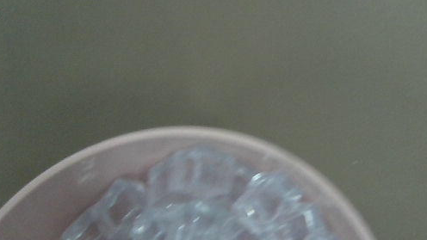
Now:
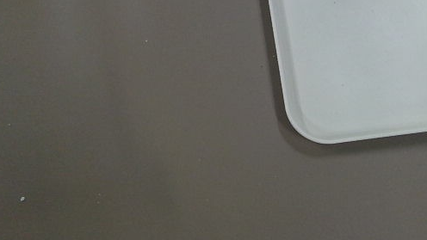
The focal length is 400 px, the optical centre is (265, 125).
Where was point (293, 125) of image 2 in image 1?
out of view
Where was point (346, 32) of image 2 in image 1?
out of view
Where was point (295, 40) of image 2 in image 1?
out of view
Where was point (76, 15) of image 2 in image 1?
out of view
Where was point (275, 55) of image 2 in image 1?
out of view
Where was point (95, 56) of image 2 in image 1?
out of view
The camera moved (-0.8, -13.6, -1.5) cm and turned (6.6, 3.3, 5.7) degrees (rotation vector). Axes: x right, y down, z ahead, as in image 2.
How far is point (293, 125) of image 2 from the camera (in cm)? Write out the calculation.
In image 1: out of view, so can't triangulate
Depth ≈ 32.6 cm
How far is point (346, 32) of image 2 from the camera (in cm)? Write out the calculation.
In image 1: out of view, so can't triangulate
Depth ≈ 35.8 cm
